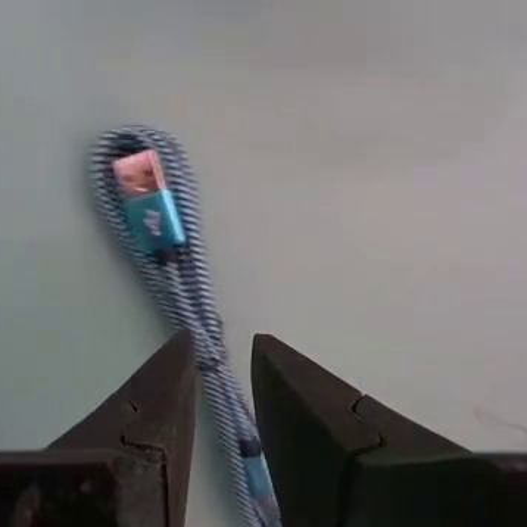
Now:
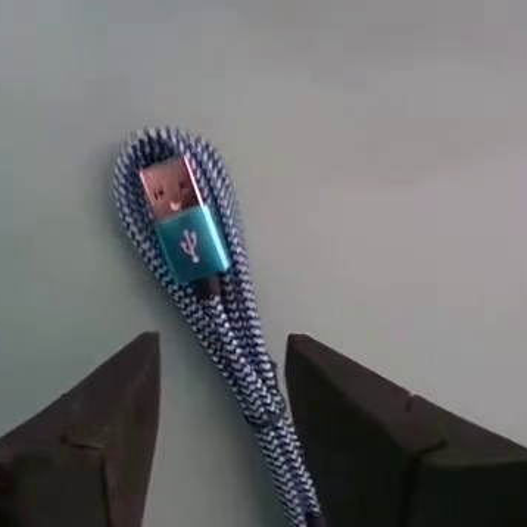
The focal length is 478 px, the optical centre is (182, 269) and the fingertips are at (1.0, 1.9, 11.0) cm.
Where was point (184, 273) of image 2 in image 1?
[148, 243]
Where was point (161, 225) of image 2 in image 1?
[129, 203]
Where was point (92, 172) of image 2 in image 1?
[71, 162]
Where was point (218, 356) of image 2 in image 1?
[172, 312]
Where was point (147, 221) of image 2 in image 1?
[119, 200]
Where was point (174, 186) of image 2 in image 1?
[141, 174]
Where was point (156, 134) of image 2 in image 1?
[128, 132]
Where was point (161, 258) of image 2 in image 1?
[129, 231]
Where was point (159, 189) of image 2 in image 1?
[128, 176]
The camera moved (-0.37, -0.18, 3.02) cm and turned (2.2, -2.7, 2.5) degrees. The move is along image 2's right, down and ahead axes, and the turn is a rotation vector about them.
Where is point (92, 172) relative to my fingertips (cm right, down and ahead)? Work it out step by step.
In image 1: (71, 162)
Lens distortion: small
Without the rotation = (71, 162) rotated by (-2.2, 2.7, -2.5) degrees = (91, 186)
Parallax in y = 186 - 172 = 14 px
Pixels from centre = 186 - 269 = -83 px
Depth = (focal length * move down - pixels from centre * move ahead) / parallax = (478 * (-0.18) - (-83) * 3.02) / 14 = (-86.04 - (-250.66)) / 14 = 164.62 / 14 = 11.8 cm
Right of the camera = (x - centre x) * depth / focal length = (92 - 182) * 11.8 / 478 = -2.2 cm
Down from the camera = (y - centre y) * depth / focal length = (172 - 269) * 11.8 / 478 = -2.4 cm
Offset = (right, down, depth) - fingertips = (-2.2, -2.4, 11.8) - (1.0, 1.9, 11.0) = (-3.2, -4.3, 0.8) cm
Between the fingers? no
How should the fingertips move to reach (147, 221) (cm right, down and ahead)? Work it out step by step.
In image 1: (119, 200)
Lens distortion: small
Without the rotation = (119, 200) rotated by (-2.2, 2.7, -2.5) degrees = (140, 221)
Parallax in x = 140 - 147 = -7 px, too small to triangulate
Estimated depth ≈ 12.1 cm
Right of the camera = (x - centre x) * depth / focal length = (147 - 182) * 12.1 / 478 = -0.9 cm
Down from the camera = (y - centre y) * depth / focal length = (221 - 269) * 12.1 / 478 = -1.2 cm
Offset = (right, down, depth) - fingertips = (-0.9, -1.2, 12.1) - (1.0, 1.9, 11.0) = (-1.9, -3.1, 1.1) cm
Between the fingers? no
